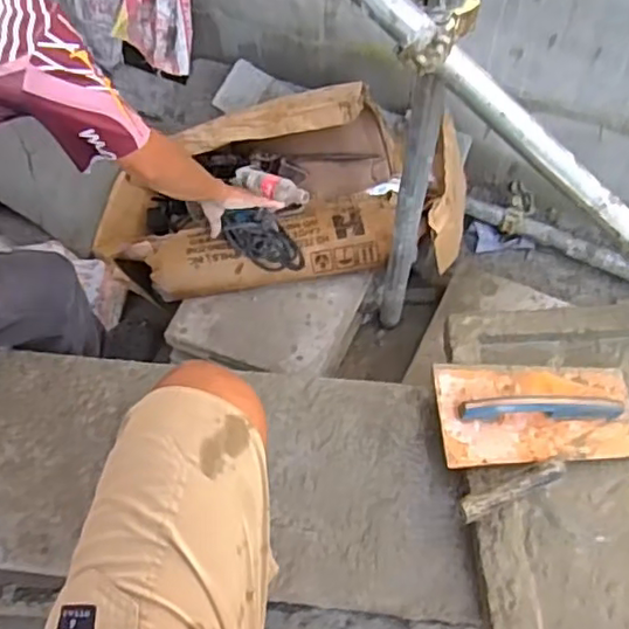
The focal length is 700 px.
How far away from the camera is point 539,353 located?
3.770 feet

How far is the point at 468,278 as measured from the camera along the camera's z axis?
1.613m

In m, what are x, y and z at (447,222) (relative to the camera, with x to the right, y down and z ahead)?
(0.273, -0.190, 1.466)

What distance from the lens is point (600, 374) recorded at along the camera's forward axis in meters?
1.114

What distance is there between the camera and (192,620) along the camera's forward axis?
0.502m

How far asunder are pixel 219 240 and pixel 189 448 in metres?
0.938

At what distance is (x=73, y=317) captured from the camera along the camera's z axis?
124.4 centimetres

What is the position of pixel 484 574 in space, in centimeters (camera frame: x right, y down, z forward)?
(23.2, 35.6, 97.6)

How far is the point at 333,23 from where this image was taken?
1562mm

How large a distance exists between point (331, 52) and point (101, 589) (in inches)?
55.27

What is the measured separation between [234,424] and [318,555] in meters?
0.546

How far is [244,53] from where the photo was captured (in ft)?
5.589

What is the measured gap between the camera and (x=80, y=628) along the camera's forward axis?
490 millimetres

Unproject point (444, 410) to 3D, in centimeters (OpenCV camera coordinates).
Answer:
(19.2, 14.3, 105.2)

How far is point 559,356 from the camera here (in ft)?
3.771

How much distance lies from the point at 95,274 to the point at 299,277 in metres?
0.510

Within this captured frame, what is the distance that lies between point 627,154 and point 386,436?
2.918ft

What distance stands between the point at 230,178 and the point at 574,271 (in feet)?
2.836
